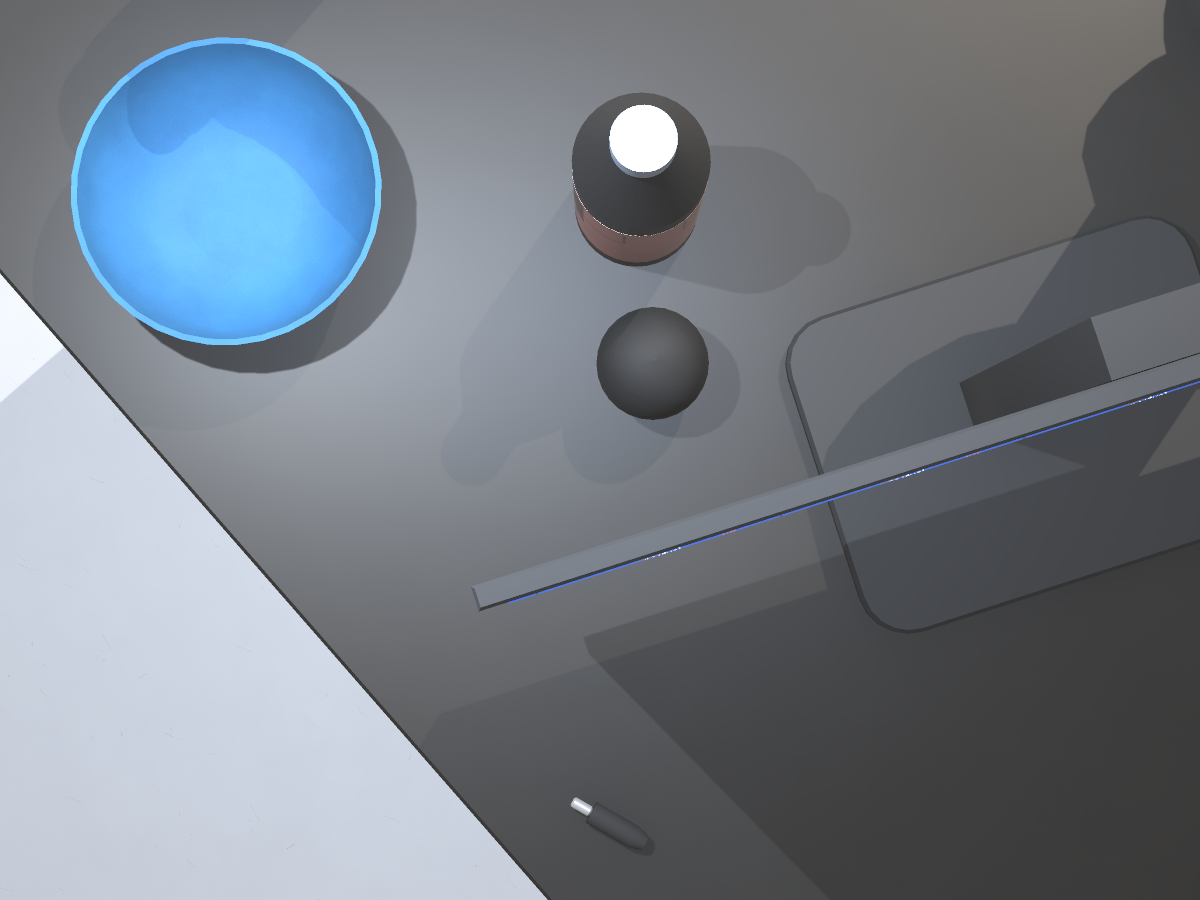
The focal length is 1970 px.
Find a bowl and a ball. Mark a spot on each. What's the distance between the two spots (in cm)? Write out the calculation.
Bowl: pixel (226, 191), depth ≈ 102.1 cm
Ball: pixel (652, 363), depth ≈ 96.3 cm
Difference across the image ≈ 23.8 cm
Depth difference = 102.1 − 96.3 = 5.8 cm
Total distance = √(difference across the image² + depth difference²) = √(23.8² + 5.8²) = 24.5 cm
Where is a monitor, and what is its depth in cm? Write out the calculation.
Position in the image: (1004, 494)
Opposite edges: (803, 326), (900, 632)
Size in the image = √((900 − 803)² + (632 − 326)²) = 321 px
Real size ≈ 16.5 cm
Distance from the camera = focal length × real size / size in the image = 1970 × 16.5 / 321 = 101.3 cm
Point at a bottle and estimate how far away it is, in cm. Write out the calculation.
Position in the image: (639, 178)
Opposite edges: (573, 180), (707, 180)
Size in the image = 707 − 573 = 134 px
Real size ≈ 6.2 cm
Distance from the camera = focal length × real size / size in the image = 1970 × 6.2 / 134 = 91.1 cm
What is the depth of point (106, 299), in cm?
102.2
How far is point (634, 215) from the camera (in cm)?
90.2
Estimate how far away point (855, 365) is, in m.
1.01
